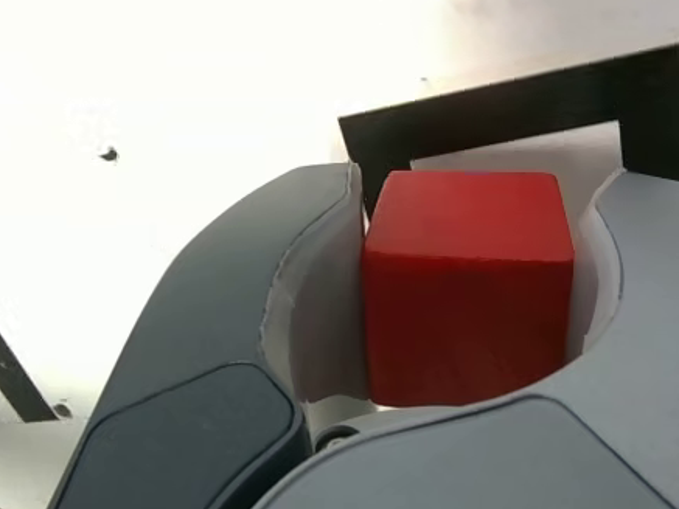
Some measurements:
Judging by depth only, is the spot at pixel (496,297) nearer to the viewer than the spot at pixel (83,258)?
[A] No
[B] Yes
[B]
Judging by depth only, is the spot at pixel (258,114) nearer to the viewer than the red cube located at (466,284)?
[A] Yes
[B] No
[B]
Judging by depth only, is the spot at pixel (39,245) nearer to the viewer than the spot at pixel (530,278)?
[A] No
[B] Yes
[A]
